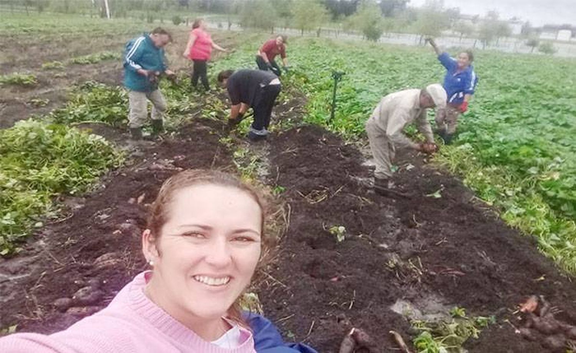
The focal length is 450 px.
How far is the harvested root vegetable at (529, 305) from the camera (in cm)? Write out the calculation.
Edges: (520, 311), (538, 298)
Actual span ~ 15.8 cm
Span in the image = sqrt((538 - 520)**2 + (311 - 298)**2) = 22 px
Distance = focal length * actual span / span in the image = 450 * 15.8 / 22 = 323.2 cm
